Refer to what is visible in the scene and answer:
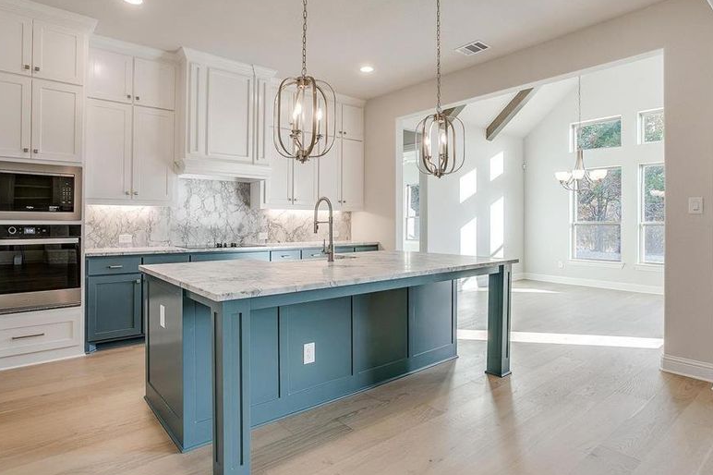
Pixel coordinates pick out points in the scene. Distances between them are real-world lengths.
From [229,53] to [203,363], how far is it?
3.30 metres

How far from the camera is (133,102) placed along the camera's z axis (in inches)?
158

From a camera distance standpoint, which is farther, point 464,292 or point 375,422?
point 464,292

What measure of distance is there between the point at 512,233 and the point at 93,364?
24.9ft

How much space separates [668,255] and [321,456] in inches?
117

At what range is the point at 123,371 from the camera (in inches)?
125

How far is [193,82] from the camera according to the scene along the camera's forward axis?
166 inches

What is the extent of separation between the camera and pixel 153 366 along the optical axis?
253 centimetres

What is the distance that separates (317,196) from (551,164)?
210 inches

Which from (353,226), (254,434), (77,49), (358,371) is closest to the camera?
(254,434)

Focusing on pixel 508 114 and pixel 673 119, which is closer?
pixel 673 119

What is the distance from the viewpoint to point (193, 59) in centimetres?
418

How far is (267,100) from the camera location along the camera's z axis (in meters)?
4.90

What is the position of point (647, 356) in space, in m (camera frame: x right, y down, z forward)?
(2.46, 1.00, 3.81)

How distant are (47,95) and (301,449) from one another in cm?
333

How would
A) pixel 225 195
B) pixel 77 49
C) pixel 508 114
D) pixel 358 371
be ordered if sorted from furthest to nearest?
pixel 508 114, pixel 225 195, pixel 77 49, pixel 358 371

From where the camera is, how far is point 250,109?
15.3ft

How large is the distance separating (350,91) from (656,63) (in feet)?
16.9

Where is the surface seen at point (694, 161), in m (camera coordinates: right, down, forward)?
(2.45, -0.56, 3.26)

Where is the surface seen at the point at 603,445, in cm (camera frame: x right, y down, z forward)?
(124, 105, 227)

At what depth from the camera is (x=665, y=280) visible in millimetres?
3417

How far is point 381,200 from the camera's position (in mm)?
5843

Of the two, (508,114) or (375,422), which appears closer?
(375,422)
